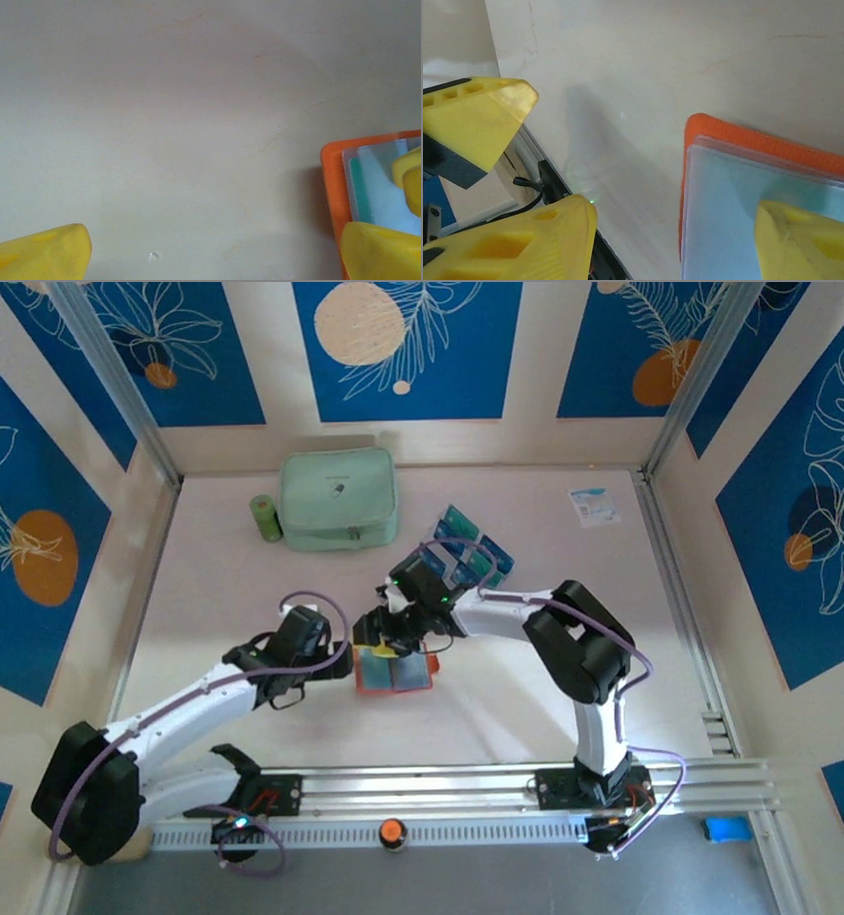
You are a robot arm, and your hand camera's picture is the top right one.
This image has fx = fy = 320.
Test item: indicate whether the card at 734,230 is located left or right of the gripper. Right.
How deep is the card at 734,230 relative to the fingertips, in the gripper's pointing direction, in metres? Approximately 0.025 metres.
